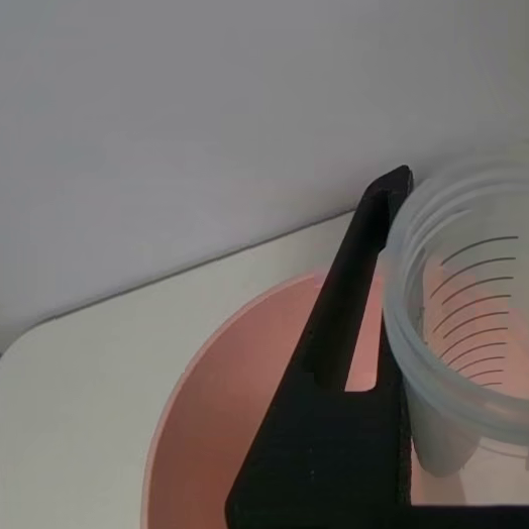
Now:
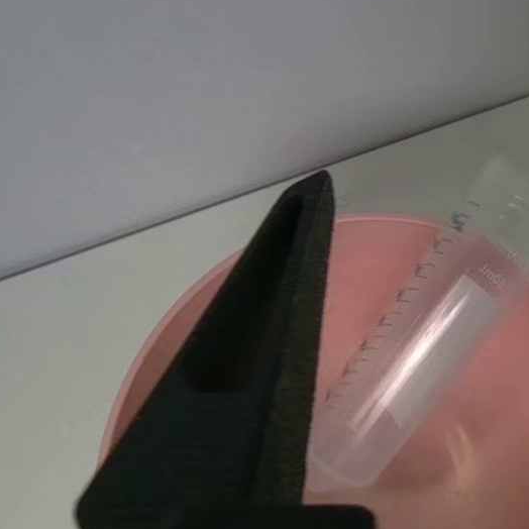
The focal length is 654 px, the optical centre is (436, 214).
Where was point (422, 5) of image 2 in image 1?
[416, 81]
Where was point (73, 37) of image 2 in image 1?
[124, 120]
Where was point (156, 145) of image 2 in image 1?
[189, 203]
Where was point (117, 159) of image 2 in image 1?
[156, 215]
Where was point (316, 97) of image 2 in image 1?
[326, 159]
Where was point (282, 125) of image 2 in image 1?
[297, 183]
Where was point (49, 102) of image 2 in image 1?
[102, 170]
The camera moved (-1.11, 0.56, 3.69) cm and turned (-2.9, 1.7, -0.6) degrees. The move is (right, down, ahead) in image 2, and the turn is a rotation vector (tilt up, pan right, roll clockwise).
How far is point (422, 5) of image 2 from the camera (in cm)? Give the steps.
In image 1: (416, 81)
Lens distortion: small
With the camera's turn undone = (416, 81) rotated by (2.9, -1.7, 0.6) degrees = (398, 46)
Shift in y = 46 - 5 = 41 px
Pixels from centre = 46 - 214 = -168 px
Depth = (focal length * move down - pixels from centre * move ahead) / shift = (654 * 0.56 - (-168) * 3.69) / 41 = (366.24 - (-619.92)) / 41 = 986.16 / 41 = 24.1 cm
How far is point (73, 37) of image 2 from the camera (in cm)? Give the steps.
In image 1: (124, 120)
Lens distortion: small
With the camera's turn undone = (124, 120) rotated by (2.9, -1.7, 0.6) degrees = (98, 81)
Shift in y = 81 - 37 = 44 px
Pixels from centre = 81 - 214 = -133 px
Depth = (focal length * move down - pixels from centre * move ahead) / shift = (654 * 0.56 - (-133) * 3.69) / 44 = (366.24 - (-490.77)) / 44 = 857.01 / 44 = 19.5 cm
